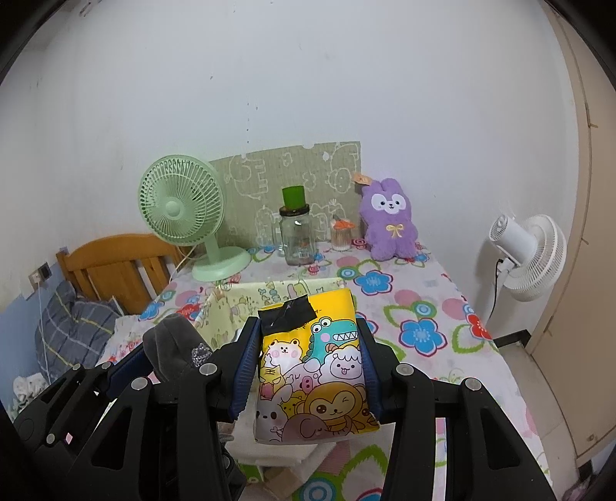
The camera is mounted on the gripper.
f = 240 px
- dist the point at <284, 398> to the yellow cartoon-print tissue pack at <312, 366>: 1.8cm
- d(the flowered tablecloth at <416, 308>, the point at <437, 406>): 36.3cm
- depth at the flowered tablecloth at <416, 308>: 38.9cm
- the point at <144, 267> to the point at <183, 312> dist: 46.4cm
